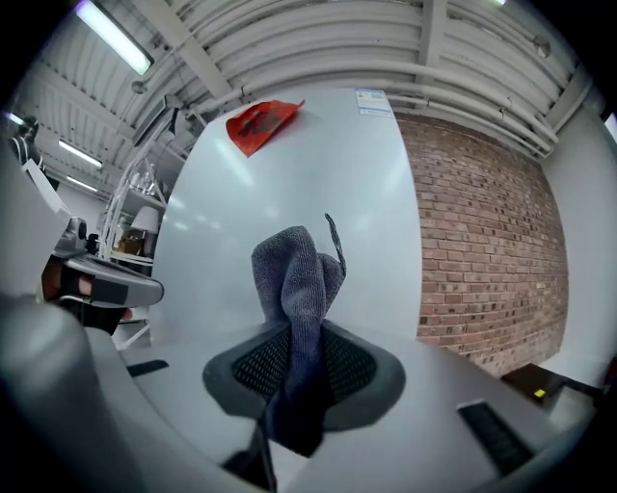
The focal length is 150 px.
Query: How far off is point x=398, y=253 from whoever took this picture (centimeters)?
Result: 15.4
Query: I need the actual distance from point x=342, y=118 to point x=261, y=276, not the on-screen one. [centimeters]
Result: 29.3
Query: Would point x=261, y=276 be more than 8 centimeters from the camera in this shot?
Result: Yes
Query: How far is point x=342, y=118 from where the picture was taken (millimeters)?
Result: 209
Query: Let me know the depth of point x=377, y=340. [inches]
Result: 5.5
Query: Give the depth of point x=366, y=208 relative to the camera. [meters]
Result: 0.171
